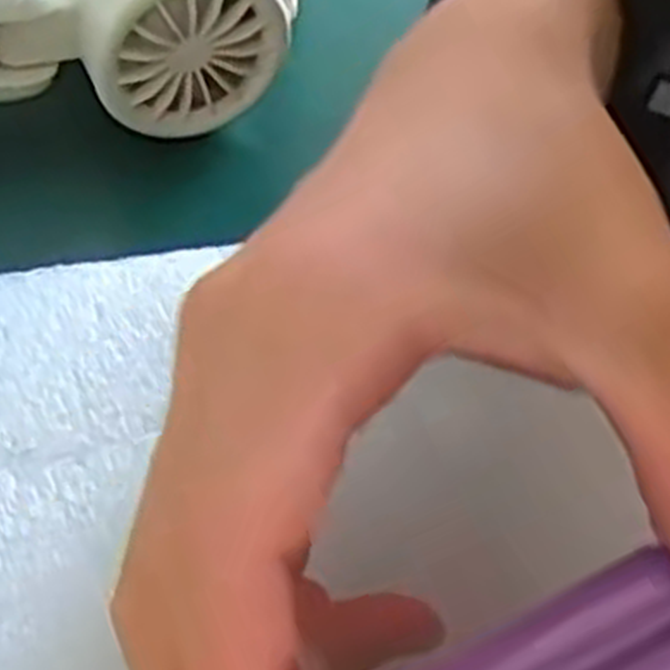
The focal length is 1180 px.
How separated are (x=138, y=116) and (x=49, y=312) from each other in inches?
2.98

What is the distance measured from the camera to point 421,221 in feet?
0.557

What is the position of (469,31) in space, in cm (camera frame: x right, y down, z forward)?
(2.5, -5.6, 21.8)

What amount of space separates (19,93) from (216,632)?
8.12 inches

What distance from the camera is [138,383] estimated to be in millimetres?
252

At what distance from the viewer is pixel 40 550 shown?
0.737ft

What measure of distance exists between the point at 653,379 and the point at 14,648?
119 mm

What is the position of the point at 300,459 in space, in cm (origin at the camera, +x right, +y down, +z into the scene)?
(-0.5, 1.6, 15.0)

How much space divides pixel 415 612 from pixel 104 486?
68 mm

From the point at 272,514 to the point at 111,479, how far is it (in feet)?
0.312

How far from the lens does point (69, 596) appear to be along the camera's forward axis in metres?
0.217

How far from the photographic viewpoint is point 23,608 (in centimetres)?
21.5

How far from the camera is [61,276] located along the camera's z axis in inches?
10.66

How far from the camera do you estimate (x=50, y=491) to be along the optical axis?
234 millimetres

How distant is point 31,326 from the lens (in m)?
0.260

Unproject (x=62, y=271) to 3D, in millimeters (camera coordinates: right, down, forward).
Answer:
(-64, -15, 272)

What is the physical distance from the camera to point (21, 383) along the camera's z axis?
0.250 metres
